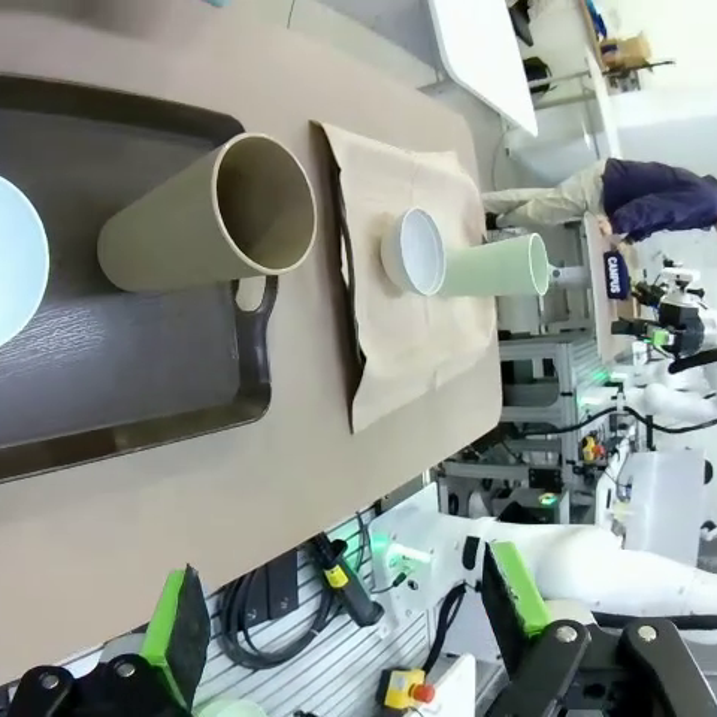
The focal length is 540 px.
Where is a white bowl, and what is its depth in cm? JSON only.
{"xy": [411, 250], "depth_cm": 71.5}
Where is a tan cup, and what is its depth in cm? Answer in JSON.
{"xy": [212, 239], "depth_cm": 30.4}
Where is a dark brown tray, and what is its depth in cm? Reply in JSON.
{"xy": [115, 372], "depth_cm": 42.7}
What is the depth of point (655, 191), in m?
2.078
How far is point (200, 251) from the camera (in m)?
0.320
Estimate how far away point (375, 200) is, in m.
0.716
